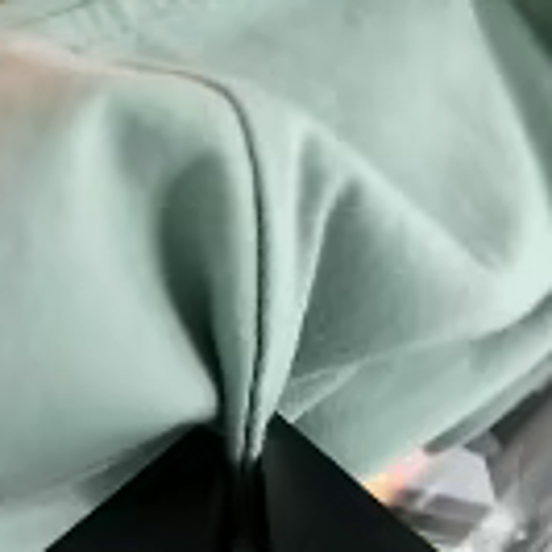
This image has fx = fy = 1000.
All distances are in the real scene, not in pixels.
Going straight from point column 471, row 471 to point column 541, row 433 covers 7.3 centimeters.
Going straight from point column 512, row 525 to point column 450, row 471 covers 9.6 centimeters.
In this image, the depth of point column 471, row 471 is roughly 48.5 centimeters.
